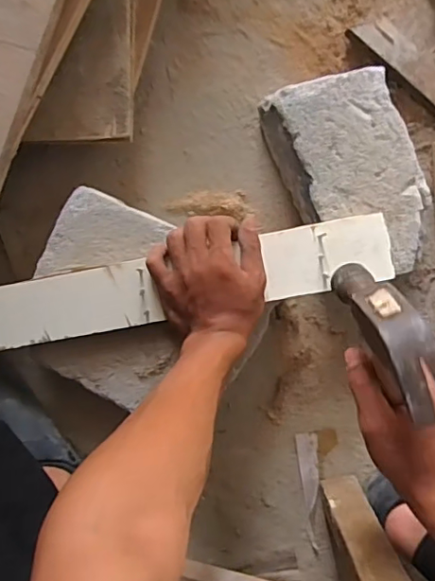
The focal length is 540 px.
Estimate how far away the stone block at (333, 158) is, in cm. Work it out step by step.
Edges: (323, 76), (400, 274)
Real size ~ 22.2 cm
Size in the image = sqrt((400 - 323)**2 + (274 - 76)**2) = 212 px
Distance from the camera = focal length * real size / size in the image = 540 * 22.2 / 212 = 56.5 cm
